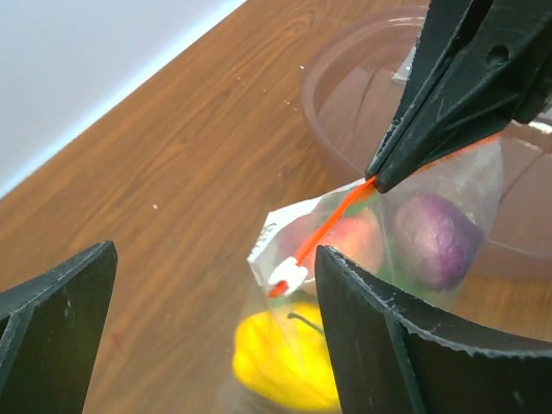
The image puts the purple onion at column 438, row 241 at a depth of 11 inches.
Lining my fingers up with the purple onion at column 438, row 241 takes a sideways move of 6 inches right.
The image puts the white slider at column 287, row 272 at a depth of 8 inches.
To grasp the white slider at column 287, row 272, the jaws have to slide right.
